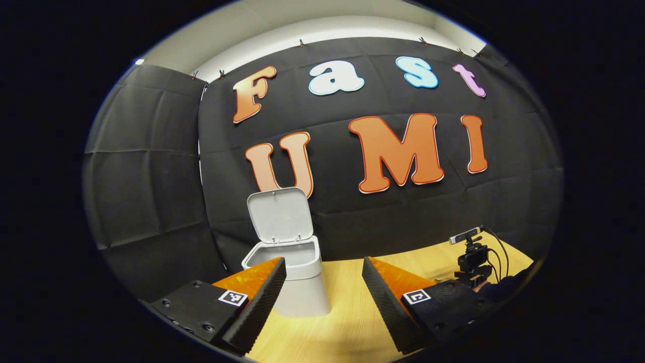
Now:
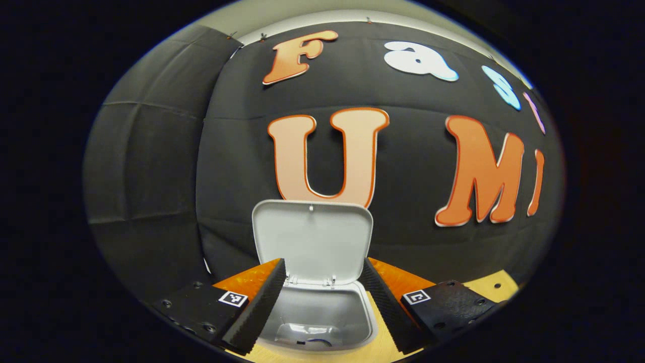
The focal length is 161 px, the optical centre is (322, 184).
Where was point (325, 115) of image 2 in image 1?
[276, 141]
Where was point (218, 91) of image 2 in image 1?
[202, 131]
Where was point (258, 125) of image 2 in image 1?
[239, 153]
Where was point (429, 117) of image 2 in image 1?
[339, 125]
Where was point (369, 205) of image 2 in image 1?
[313, 190]
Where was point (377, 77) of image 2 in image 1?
[304, 105]
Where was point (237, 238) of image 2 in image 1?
[241, 233]
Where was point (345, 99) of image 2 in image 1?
[286, 127]
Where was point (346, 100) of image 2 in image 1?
[287, 128]
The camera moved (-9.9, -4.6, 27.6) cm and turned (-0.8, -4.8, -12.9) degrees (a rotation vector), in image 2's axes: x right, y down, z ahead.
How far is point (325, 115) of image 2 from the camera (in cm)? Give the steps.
Match in image 1: (276, 141)
Lens distortion: too large to triangulate
Depth by eye ≈ 40.6 cm
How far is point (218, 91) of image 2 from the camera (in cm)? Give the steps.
Match in image 1: (202, 131)
Lens distortion: too large to triangulate
Depth by eye ≈ 47.4 cm
